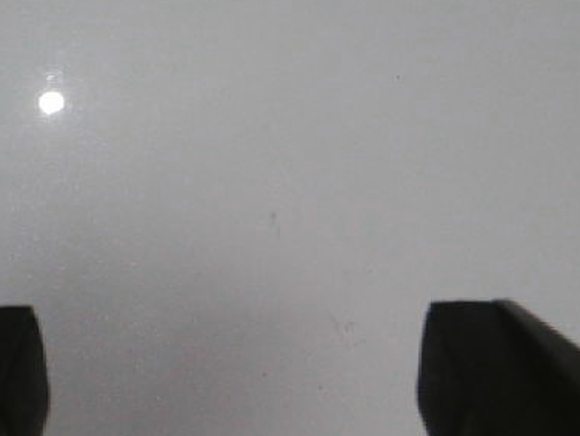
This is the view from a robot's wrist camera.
How far is the surface at <106, 275> from where the picture was taken, in mm? 359 mm.
Which object, the surface at <551, 404> or the surface at <70, 37>, has more distance to the camera? The surface at <70, 37>.
If I drew a straight line from the surface at <240, 167> to the surface at <70, 37>, how long would it be, in mm? 124 mm.
What is the Euclidean distance between the surface at <356, 140> and the surface at <106, 275>, in mm? 144 mm.
